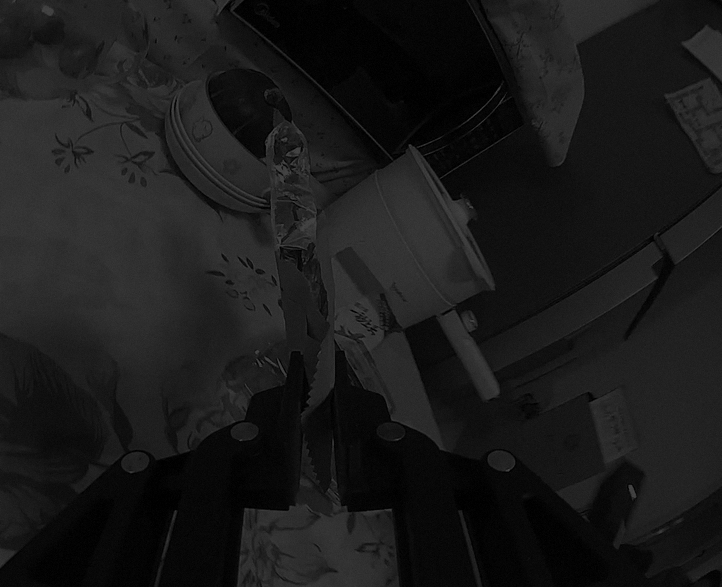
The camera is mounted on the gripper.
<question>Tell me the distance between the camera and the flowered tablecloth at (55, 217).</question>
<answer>Maybe 16.5 centimetres.</answer>
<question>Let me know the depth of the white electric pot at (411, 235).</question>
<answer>The white electric pot at (411, 235) sits about 40.2 centimetres away.</answer>
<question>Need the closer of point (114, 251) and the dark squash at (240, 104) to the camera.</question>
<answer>The closer one is point (114, 251).</answer>
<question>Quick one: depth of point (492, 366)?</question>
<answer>About 62.4 centimetres.</answer>
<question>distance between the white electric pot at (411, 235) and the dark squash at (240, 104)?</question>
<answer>They're about 23.4 centimetres apart.</answer>
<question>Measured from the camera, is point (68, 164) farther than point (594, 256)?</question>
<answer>no</answer>
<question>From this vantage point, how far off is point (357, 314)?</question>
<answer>The camera is 43.2 centimetres from point (357, 314).</answer>
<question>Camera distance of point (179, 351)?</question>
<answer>Its depth is about 22.3 centimetres.</answer>
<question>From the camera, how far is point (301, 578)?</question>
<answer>It's 20.1 centimetres away.</answer>
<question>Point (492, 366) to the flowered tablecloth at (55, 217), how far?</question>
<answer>It comes to 66.9 centimetres.</answer>
